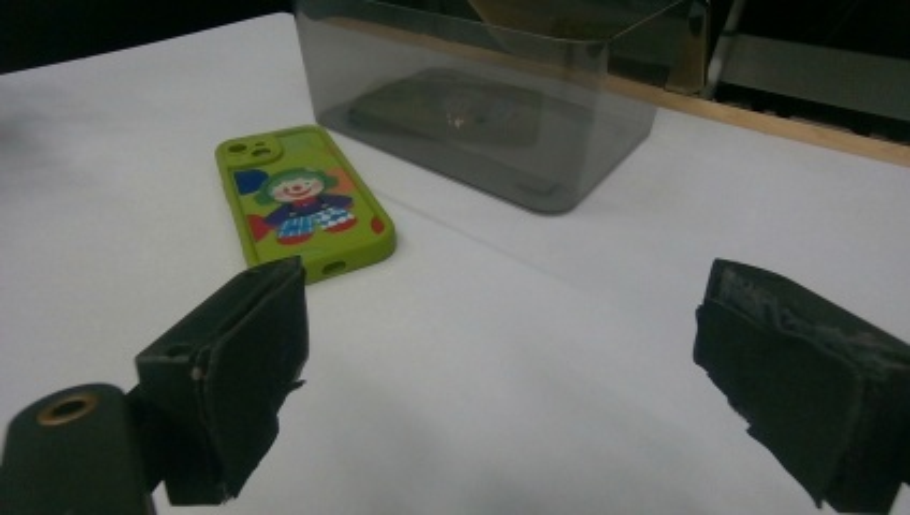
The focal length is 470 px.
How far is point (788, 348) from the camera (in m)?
0.069
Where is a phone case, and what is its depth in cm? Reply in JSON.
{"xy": [307, 211], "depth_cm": 25.9}
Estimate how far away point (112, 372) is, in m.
0.192
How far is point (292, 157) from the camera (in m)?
0.305
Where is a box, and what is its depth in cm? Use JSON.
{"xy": [466, 93], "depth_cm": 26.0}
